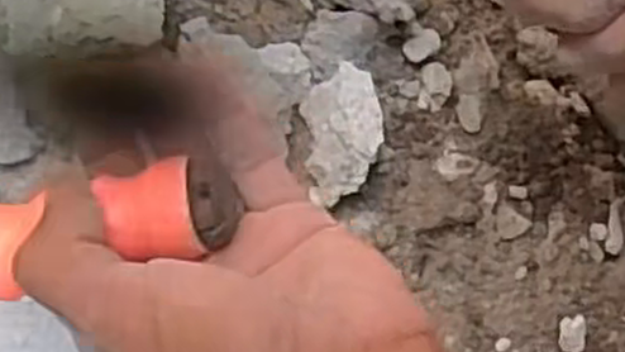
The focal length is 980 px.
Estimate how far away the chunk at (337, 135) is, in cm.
41.2
